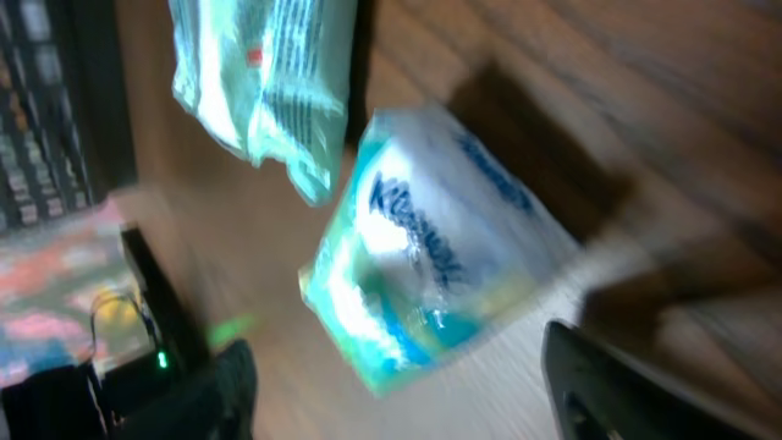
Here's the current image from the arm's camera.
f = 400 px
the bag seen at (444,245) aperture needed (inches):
2
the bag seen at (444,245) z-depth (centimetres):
8
